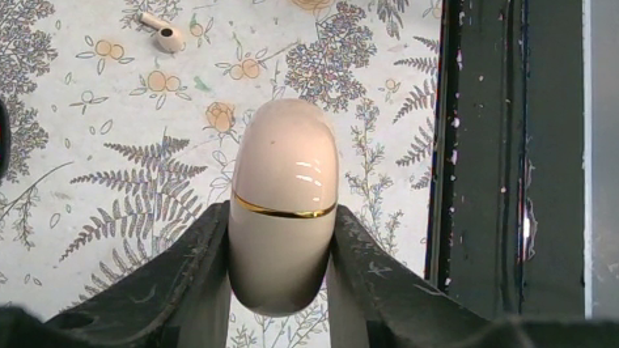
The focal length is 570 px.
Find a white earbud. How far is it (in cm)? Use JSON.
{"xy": [170, 37], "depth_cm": 33.6}
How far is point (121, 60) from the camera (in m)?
0.338
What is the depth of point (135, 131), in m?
0.334
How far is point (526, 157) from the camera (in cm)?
42.4
